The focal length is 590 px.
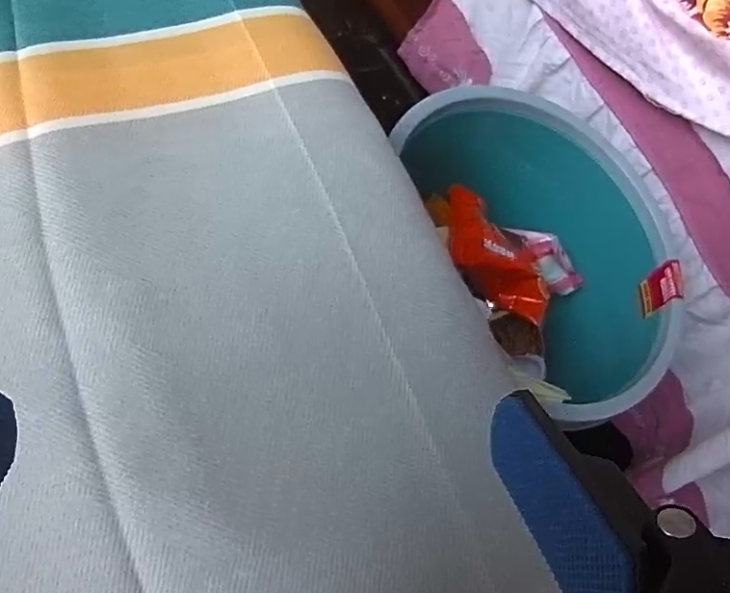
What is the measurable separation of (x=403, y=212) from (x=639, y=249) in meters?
0.247

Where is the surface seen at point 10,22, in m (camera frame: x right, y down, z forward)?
(-0.175, -0.138, 0.235)

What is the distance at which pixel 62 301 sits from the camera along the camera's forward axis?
7.73 inches

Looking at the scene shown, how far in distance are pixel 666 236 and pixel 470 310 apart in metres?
0.236

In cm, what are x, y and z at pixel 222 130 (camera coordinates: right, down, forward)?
(-6.1, -7.3, 24.7)

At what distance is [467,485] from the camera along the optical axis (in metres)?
0.219

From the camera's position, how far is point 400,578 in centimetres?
19.7

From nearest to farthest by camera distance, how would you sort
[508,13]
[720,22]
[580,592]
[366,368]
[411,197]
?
[580,592]
[366,368]
[411,197]
[720,22]
[508,13]

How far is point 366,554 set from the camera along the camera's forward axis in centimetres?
19.7

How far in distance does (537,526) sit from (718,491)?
1.594ft

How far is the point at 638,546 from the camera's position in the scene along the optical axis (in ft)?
0.247

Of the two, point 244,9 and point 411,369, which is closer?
point 411,369

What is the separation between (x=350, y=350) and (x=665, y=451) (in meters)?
0.474

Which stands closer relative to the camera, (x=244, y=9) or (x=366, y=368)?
(x=366, y=368)

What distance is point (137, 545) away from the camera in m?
0.174

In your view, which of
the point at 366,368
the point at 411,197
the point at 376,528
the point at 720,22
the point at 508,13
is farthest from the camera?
the point at 508,13

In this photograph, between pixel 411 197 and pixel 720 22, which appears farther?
pixel 720 22

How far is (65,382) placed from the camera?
18.6 centimetres

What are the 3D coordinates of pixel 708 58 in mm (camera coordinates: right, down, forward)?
(277, -171, 378)

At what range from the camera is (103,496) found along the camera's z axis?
0.578 ft

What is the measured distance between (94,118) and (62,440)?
139 millimetres

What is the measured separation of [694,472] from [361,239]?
40.0cm

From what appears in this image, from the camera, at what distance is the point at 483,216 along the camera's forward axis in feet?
1.335
